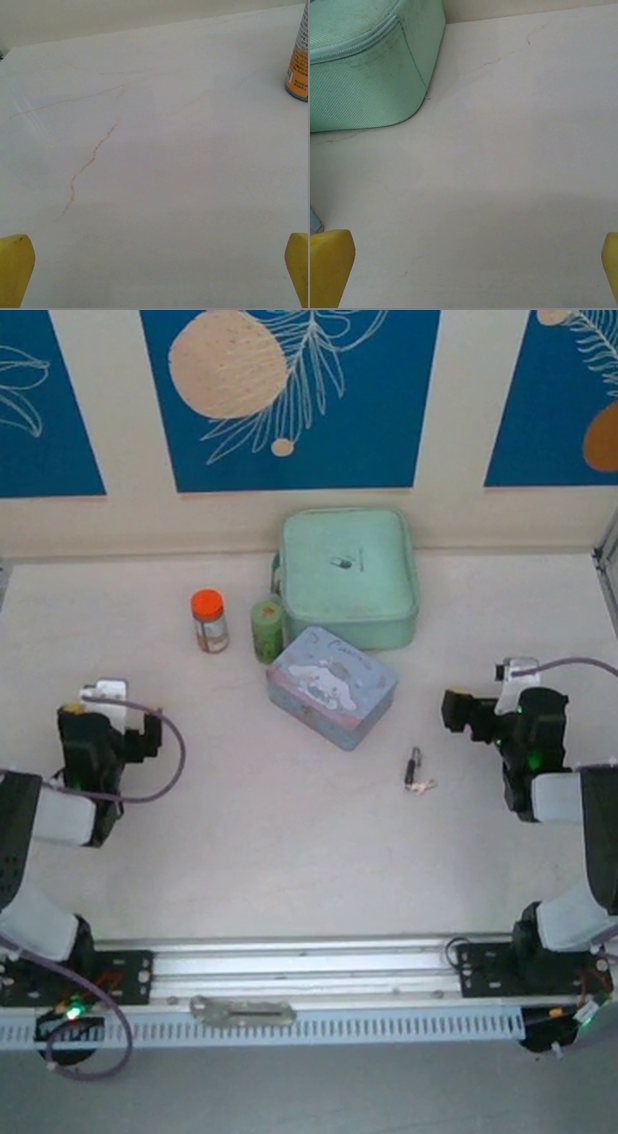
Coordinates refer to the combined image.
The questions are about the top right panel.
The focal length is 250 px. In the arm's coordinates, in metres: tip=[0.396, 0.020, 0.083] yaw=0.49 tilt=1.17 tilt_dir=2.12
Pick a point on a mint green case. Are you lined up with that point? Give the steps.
Mint green case: at (341, 58)
Going straight down, the gripper lands at: (494, 287)
Offset right in the image ≈ -0.098 m
Offset up in the image ≈ 0.134 m
Image right, in the arm's axes = (cos(yaw), sin(yaw)) = (cos(0.49), sin(0.49)) = (0.882, 0.471)
Image up, in the arm's axes = (-sin(yaw), cos(yaw)) = (-0.471, 0.882)
Move = offset right · image right + offset up · image up = -0.098 · (0.882, 0.471) + 0.134 · (-0.471, 0.882) = (-0.150, 0.072) m
Target = tip + move = (0.396, 0.020) + (-0.150, 0.072) = (0.246, 0.092) m
Distance to move = √((-0.150)² + 0.072²) = 0.166 m
Lined up (within 0.02 m)? 0.166 ≥ 0.02, so no
